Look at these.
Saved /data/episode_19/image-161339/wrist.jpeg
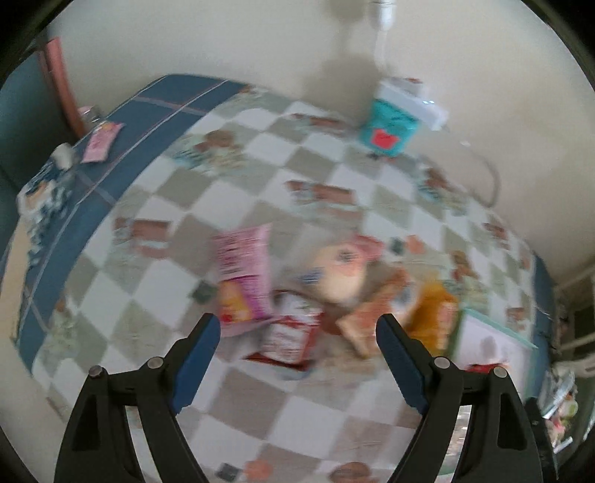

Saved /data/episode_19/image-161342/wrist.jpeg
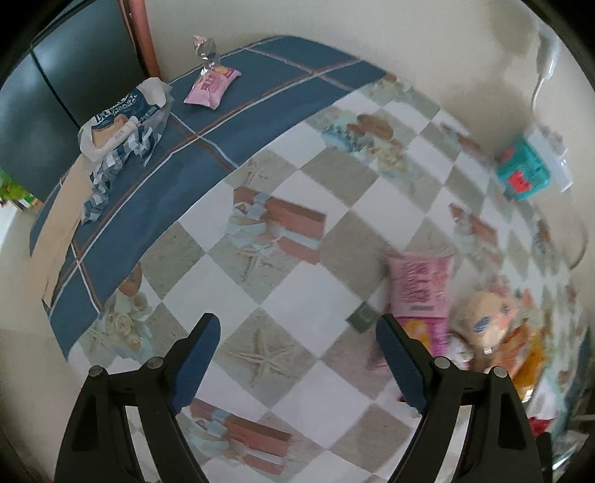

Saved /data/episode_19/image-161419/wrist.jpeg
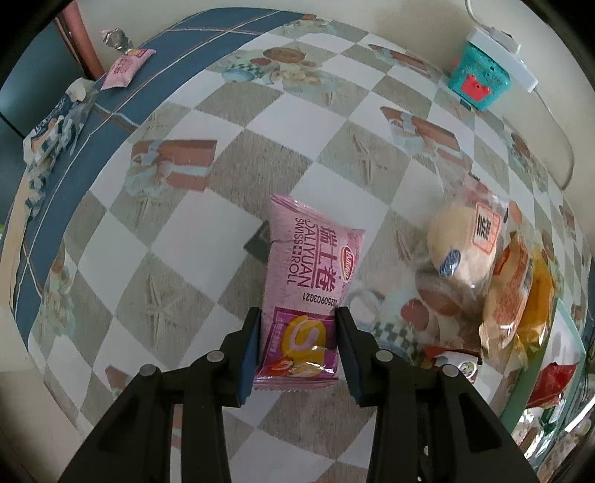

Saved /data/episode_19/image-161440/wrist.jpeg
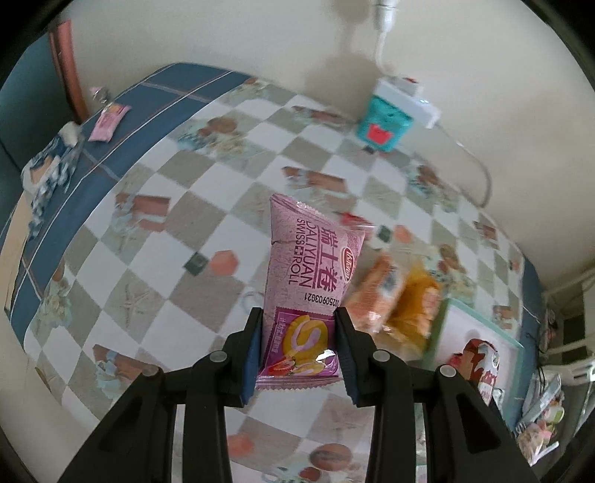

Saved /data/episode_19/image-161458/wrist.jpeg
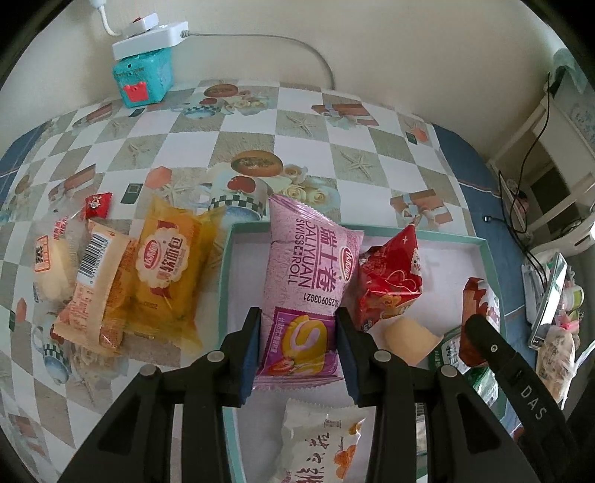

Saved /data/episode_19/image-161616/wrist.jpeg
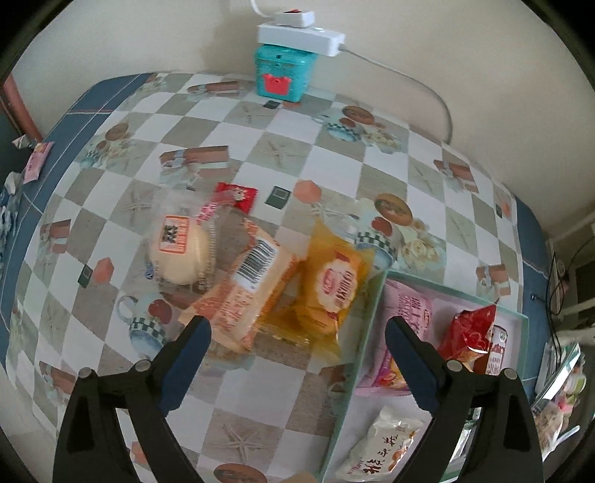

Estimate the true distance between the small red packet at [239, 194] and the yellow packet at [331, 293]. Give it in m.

0.128 m

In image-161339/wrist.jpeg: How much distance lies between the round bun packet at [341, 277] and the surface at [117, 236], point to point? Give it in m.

0.270 m

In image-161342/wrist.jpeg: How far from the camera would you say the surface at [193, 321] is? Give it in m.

0.173 m

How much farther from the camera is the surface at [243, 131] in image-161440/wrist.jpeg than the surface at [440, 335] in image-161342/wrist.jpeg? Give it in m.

0.175 m

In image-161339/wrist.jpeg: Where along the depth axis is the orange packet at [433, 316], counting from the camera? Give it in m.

0.206 m

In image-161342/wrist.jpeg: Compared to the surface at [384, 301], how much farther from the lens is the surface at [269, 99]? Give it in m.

0.069 m

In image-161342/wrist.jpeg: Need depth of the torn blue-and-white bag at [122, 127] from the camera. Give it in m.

0.195 m

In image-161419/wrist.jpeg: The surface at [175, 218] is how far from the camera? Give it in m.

0.146 m

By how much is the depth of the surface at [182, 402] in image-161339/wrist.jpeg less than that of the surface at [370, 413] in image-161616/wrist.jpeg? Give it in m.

0.109 m

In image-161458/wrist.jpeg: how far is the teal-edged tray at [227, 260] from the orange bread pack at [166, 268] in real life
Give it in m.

0.042 m

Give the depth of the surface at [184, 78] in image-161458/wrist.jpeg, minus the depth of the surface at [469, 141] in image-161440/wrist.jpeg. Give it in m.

-0.044 m

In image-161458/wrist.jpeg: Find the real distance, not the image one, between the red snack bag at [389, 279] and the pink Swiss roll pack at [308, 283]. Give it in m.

0.065 m

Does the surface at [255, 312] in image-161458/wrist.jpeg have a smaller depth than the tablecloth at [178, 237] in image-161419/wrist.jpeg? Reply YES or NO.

YES

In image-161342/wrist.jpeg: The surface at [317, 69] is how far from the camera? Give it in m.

0.291 m

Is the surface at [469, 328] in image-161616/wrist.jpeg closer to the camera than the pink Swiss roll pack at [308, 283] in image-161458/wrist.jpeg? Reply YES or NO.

NO

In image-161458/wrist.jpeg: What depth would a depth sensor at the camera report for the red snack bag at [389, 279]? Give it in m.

0.140 m

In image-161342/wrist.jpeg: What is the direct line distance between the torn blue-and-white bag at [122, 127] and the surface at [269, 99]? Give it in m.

0.202 m

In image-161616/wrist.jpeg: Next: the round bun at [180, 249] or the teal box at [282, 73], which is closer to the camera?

The round bun

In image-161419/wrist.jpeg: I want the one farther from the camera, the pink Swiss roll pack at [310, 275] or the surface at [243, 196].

The surface at [243, 196]

